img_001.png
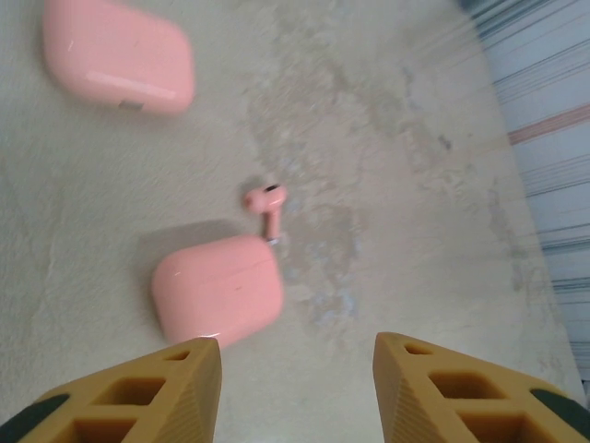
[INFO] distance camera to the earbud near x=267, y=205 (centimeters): 19.2
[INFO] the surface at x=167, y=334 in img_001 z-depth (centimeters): 14.1
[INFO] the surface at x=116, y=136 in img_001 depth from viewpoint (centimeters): 15.5
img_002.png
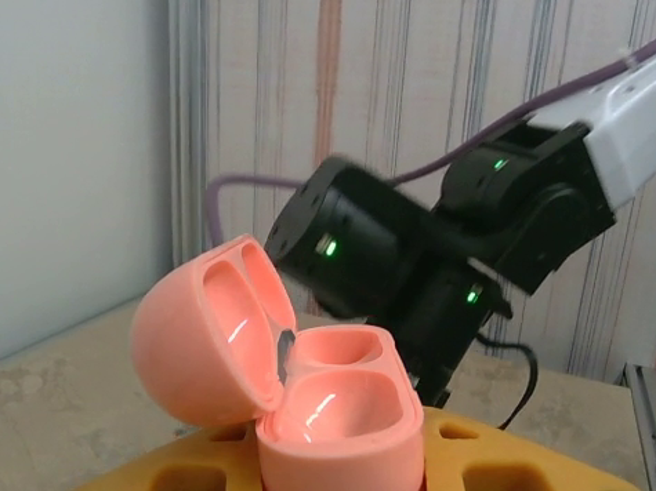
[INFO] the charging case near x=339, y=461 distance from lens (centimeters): 5.9
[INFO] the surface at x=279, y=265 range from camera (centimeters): 26.2
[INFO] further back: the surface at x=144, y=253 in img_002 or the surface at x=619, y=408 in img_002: surface at x=144, y=253 in img_002
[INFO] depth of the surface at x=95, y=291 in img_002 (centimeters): 89.6
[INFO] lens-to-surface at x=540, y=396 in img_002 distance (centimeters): 64.4
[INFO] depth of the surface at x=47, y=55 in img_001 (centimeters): 13.3
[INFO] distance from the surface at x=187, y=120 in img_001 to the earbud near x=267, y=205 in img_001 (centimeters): 5.9
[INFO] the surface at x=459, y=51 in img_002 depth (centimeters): 73.0
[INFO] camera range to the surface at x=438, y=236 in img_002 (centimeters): 27.6
